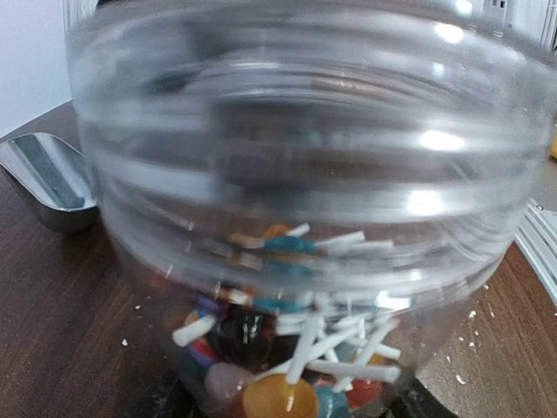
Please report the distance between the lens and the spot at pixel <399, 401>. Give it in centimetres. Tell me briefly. Depth: 6.8 centimeters.
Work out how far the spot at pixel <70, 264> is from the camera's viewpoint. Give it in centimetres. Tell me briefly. Maybe 14.7 centimeters.
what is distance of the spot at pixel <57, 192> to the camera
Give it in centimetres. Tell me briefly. 16.4 centimeters from the camera.
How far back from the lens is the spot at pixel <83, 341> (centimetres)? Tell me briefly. 11.0 centimeters, roughly.
